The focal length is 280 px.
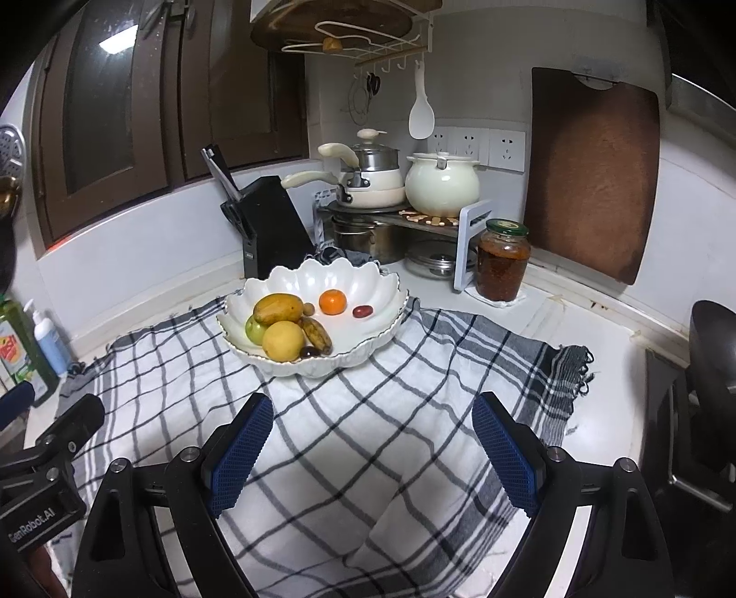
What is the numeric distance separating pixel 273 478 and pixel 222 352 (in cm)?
24.5

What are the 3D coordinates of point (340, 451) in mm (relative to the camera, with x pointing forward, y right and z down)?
(273, -34, 141)

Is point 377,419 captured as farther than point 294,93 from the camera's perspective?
No

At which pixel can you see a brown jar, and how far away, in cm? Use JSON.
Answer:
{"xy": [503, 260], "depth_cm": 45.8}

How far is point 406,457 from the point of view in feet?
0.858

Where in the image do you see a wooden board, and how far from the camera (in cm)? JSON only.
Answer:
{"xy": [594, 170], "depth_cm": 34.5}

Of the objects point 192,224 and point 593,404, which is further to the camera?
point 192,224

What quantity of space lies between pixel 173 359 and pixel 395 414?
37.5 centimetres

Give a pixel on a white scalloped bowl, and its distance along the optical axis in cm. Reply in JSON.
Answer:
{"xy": [368, 280], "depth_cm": 49.7}

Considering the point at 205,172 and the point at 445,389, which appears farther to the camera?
the point at 205,172

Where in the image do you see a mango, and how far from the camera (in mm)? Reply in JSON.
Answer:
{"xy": [278, 307], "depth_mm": 374}

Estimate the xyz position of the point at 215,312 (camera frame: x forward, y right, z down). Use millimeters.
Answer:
(506, -313, -9)

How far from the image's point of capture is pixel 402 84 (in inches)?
19.68

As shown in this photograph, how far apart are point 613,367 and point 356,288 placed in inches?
18.78

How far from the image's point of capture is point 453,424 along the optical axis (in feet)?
0.959

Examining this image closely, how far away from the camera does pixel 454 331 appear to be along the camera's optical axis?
0.426m

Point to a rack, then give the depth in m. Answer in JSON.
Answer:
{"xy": [419, 221], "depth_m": 0.523}

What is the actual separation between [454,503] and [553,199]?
537 millimetres

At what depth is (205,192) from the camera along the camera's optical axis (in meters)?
0.509

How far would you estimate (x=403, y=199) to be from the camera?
2.031 feet

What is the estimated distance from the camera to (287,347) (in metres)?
0.352

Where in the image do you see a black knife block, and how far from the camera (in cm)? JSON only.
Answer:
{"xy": [276, 225], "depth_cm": 55.5}

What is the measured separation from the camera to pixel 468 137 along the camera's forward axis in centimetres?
52.5
